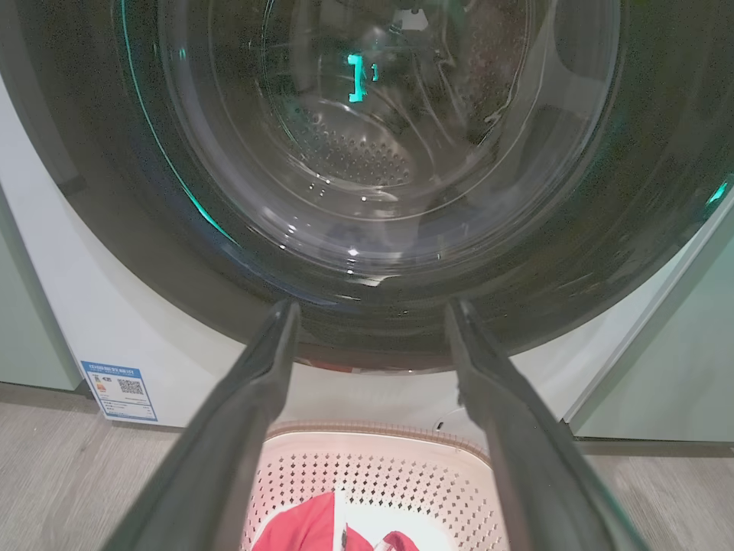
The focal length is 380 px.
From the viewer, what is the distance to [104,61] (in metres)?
0.237

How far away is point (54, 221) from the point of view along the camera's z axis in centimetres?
32.5

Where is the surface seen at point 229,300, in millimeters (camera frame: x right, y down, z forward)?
(-116, 21, 324)

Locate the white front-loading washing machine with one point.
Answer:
[147,330]

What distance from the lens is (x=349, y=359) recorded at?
1.157 feet

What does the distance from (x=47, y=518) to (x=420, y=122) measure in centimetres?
60.1

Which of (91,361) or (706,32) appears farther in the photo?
(91,361)

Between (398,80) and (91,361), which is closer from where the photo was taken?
(398,80)

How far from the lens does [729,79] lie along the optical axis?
0.206 meters

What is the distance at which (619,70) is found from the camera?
222mm

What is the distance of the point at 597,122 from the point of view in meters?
0.243

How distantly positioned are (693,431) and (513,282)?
466 mm

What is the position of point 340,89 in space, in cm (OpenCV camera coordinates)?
(-2.0, -14.0, 28.1)

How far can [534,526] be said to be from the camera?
57 mm

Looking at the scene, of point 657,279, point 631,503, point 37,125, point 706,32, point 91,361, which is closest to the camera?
point 706,32

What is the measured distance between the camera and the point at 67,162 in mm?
263

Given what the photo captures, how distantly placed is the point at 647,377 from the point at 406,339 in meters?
0.327

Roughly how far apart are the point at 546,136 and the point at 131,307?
409mm
